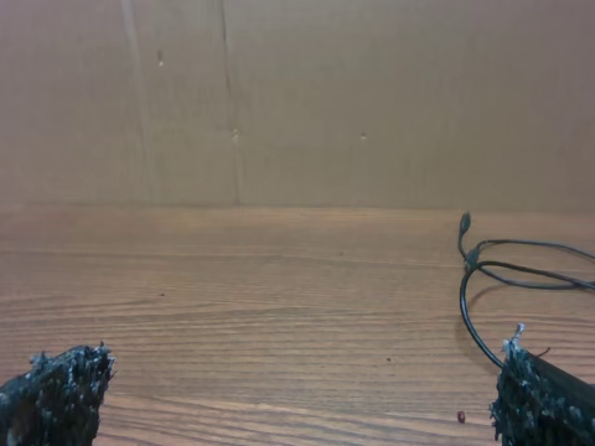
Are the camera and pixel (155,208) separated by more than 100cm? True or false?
false
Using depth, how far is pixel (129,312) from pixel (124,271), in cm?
Somewhere around 8.6cm.
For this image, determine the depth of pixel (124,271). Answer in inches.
Approximately 19.2in.
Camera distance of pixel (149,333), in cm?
It's roughly 38.5cm from the lens.
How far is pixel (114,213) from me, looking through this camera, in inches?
25.6in from the camera.
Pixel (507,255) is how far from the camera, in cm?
It's 48.3cm away.
